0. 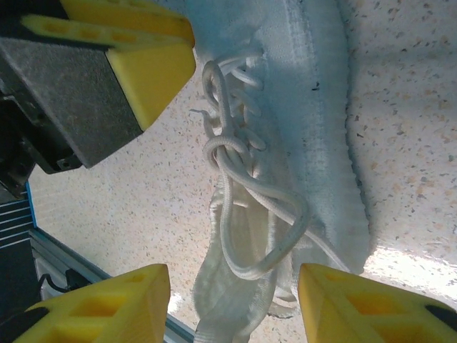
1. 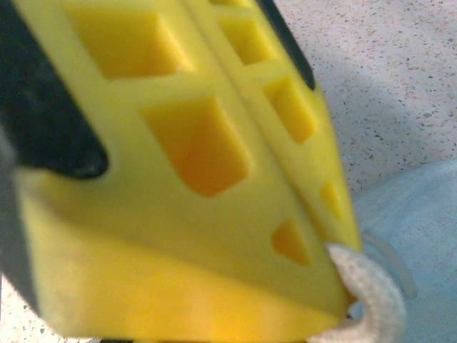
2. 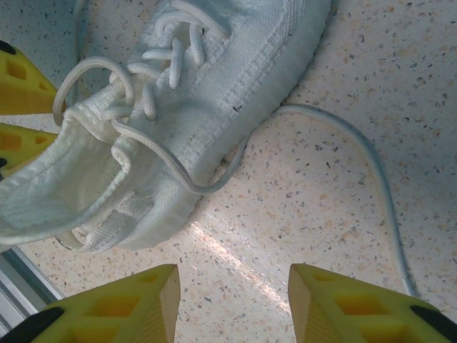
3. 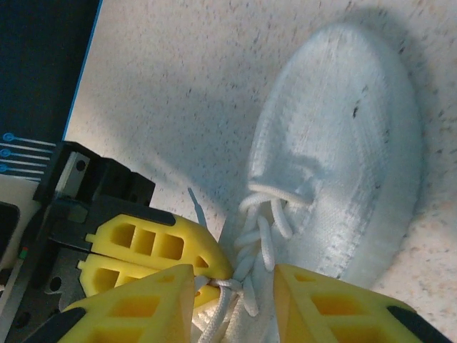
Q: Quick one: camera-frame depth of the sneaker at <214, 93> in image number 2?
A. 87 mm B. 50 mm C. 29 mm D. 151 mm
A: D. 151 mm
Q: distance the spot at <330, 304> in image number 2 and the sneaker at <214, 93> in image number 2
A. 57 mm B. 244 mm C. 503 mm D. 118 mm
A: D. 118 mm
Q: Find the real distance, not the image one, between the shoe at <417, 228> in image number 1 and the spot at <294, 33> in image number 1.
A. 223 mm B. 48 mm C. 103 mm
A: A. 223 mm
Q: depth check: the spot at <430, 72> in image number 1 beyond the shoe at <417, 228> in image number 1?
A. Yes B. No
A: A. Yes
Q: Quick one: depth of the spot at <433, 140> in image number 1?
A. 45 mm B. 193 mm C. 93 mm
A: B. 193 mm
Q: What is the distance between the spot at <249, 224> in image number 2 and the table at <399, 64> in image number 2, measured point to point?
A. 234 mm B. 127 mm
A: B. 127 mm
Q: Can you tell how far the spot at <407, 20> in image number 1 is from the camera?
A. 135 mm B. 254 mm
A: B. 254 mm
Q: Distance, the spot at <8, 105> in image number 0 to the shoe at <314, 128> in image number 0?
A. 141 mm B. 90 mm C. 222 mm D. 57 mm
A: A. 141 mm
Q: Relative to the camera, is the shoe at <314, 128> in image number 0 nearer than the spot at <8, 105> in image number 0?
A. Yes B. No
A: B. No
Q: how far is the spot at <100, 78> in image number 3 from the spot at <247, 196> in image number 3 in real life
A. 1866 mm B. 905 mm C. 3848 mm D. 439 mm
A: D. 439 mm
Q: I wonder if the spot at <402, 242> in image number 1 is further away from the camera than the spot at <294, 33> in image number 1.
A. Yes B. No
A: B. No
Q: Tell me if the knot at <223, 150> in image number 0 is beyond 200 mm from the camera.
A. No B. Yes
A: A. No
